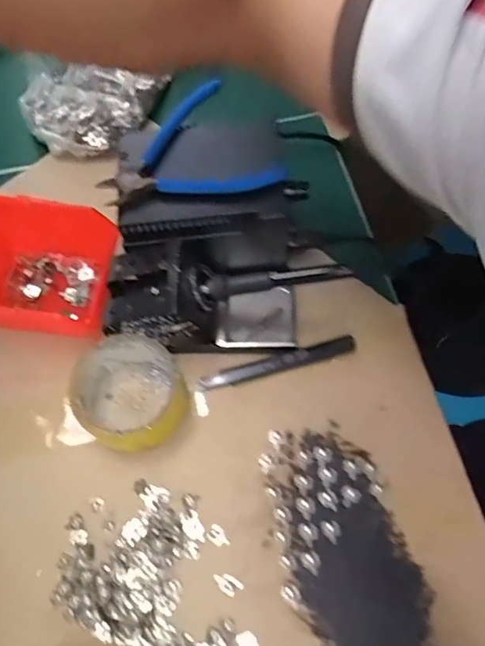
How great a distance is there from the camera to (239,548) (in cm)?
36.7

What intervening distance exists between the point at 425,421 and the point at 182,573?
0.24 meters

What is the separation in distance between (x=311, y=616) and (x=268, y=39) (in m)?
0.38

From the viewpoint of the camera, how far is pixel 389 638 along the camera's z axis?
0.34m

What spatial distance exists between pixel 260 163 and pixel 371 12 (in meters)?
0.27

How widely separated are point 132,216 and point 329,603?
342 millimetres

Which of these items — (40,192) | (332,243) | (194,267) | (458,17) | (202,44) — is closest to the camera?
(458,17)

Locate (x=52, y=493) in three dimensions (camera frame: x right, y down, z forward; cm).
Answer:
(-15.6, 14.1, 39.2)

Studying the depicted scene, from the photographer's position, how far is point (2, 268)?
0.49 metres

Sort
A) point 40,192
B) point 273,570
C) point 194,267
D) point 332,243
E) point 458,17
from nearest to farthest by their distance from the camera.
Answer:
point 458,17, point 273,570, point 194,267, point 332,243, point 40,192

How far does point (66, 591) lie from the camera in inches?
13.92

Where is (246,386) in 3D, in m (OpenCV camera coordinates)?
(0.003, 0.057, 0.430)

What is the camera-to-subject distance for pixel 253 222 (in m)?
0.42

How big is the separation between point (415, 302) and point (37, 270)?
0.35 meters

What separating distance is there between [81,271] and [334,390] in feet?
0.86

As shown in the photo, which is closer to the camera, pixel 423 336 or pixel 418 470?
pixel 418 470

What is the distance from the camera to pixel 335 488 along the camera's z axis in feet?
1.27

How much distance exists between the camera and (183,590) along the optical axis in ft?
1.15

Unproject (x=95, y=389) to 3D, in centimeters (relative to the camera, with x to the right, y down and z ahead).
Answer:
(-12.8, 6.0, 42.7)

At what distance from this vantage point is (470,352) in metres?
0.46

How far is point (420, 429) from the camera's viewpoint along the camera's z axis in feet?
1.34

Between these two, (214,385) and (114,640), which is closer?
(114,640)

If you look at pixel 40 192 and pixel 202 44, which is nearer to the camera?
pixel 202 44
